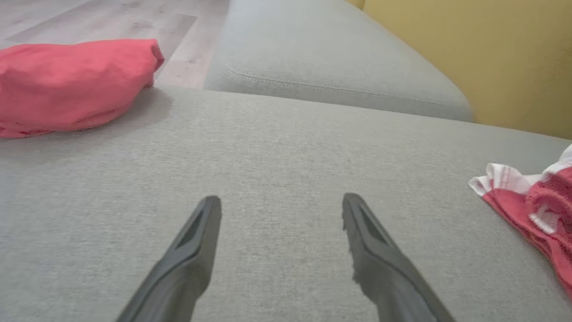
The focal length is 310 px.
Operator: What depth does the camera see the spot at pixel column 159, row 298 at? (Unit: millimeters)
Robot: Approximately 65 millimeters.
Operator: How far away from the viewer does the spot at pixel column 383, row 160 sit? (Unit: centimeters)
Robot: Somewhere near 30.2 centimeters.
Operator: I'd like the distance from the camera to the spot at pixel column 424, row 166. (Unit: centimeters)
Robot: The spot at pixel column 424, row 166 sits about 30.5 centimeters away.
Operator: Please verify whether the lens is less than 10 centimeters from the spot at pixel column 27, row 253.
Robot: Nope
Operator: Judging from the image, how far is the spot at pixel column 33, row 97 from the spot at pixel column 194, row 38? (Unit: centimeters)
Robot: 170.3 centimeters or so.
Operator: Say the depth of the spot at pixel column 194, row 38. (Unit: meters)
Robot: 1.771 meters, roughly.
